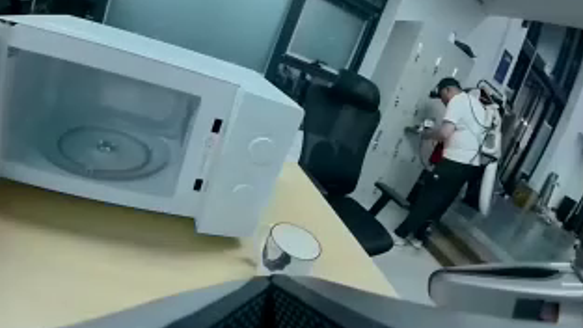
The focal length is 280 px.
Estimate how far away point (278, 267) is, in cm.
35.1
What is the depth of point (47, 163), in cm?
37.6
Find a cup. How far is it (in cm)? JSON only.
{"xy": [293, 248], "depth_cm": 35.7}
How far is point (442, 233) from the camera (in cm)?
236.8
